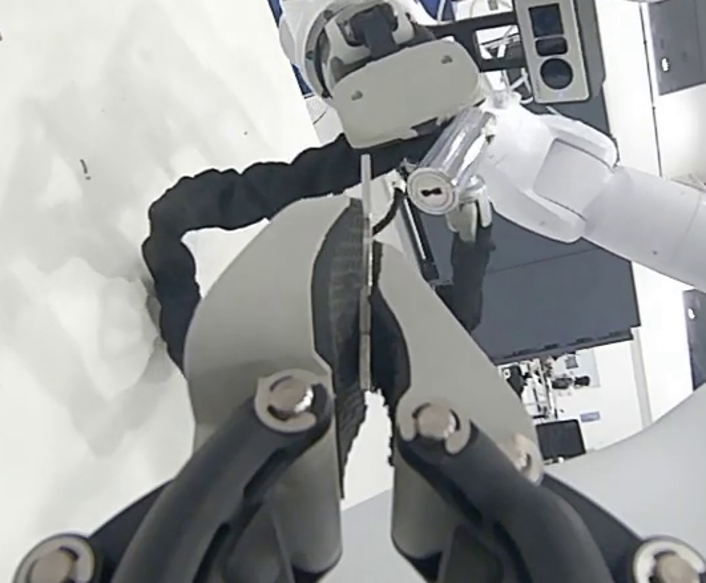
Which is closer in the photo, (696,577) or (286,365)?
(696,577)

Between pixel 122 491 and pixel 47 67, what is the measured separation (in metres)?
0.228

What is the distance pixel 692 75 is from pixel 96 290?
7231 mm

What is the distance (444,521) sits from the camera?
3.46 inches

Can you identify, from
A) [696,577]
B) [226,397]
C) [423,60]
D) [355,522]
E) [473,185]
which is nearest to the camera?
[696,577]

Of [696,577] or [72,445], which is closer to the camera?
[696,577]

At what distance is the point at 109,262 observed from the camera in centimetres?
35.8

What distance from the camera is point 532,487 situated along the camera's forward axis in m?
0.082

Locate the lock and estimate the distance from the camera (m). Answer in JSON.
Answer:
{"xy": [440, 176], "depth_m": 0.216}

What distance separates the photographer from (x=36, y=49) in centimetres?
33.3

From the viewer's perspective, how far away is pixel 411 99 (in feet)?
0.827

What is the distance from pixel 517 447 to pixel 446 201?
140 mm

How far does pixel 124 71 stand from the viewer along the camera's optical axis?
0.416m

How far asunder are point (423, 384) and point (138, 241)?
328 mm

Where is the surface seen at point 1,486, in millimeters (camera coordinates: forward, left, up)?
(256, 139, -77)

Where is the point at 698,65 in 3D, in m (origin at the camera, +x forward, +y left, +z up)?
(6.171, -3.515, 2.283)

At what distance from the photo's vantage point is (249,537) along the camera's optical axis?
0.272ft

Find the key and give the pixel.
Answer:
(364,187)

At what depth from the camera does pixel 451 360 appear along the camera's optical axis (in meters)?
0.104
